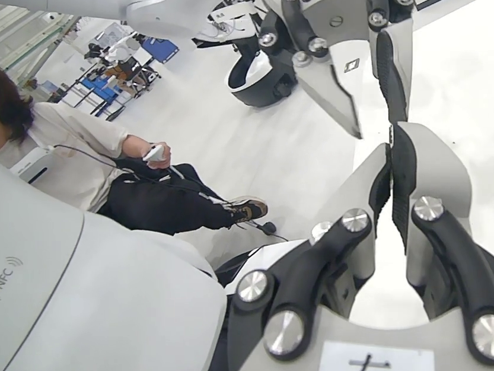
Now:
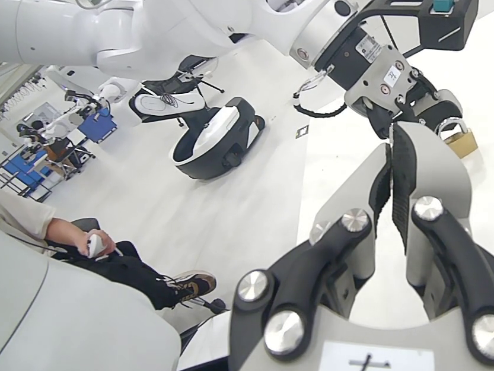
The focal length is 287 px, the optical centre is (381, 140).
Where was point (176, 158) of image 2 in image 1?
[231, 84]
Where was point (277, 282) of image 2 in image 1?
on the gripper
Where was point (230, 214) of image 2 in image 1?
[281, 143]
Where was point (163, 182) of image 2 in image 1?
[222, 106]
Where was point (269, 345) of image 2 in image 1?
on the gripper
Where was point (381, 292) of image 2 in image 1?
hidden
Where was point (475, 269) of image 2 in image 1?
on the gripper
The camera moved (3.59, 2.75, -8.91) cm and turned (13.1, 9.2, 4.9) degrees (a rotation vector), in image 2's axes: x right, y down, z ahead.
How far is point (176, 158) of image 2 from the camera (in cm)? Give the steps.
In image 1: (231, 84)
Lens distortion: too large to triangulate
Depth ≈ 212.1 cm
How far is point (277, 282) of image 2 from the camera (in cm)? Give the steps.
In image 1: it moves with the camera, so can't triangulate
Depth ≈ 7.2 cm
